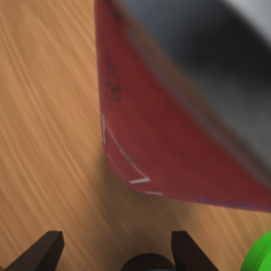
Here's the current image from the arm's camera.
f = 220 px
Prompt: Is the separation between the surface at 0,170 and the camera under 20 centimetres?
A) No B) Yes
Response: B)

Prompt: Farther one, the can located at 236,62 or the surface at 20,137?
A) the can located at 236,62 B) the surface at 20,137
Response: B)

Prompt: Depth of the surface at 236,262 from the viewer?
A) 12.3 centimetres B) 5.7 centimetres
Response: A)

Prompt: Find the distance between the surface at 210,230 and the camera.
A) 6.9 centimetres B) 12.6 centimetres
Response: B)

